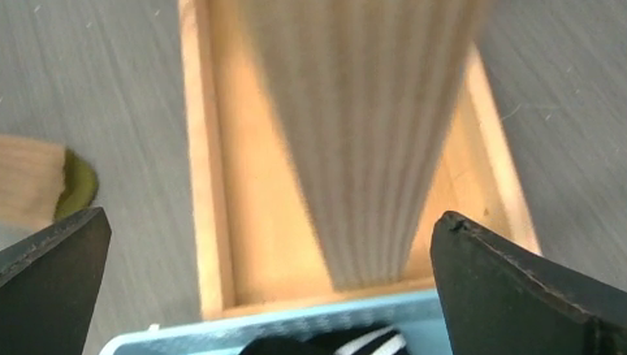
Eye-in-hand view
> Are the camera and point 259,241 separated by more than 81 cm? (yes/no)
no
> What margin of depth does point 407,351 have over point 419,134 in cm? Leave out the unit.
21.7
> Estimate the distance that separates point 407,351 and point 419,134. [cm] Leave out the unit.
25.3
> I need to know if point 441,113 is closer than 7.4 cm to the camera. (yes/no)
no
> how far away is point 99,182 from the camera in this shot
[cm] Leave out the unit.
49.6
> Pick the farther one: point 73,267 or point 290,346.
point 290,346
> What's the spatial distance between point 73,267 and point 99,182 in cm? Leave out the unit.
39.8
